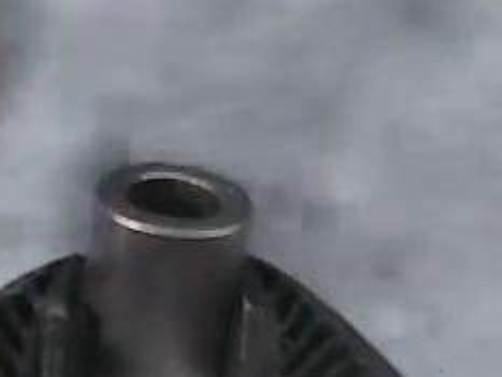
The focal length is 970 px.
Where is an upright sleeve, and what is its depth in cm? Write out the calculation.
Position in the image: (166, 240)
Opposite edges: (94, 315), (228, 333)
Size in the image = √((228 − 94)² + (333 − 315)²) = 135 px
True size ≈ 1.6 cm
Distance from the camera = focal length × true size ÷ size in the image = 970 × 1.6 ÷ 135 = 11.5 cm
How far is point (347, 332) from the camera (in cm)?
11.1
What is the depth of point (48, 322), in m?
0.11
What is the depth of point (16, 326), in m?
0.11
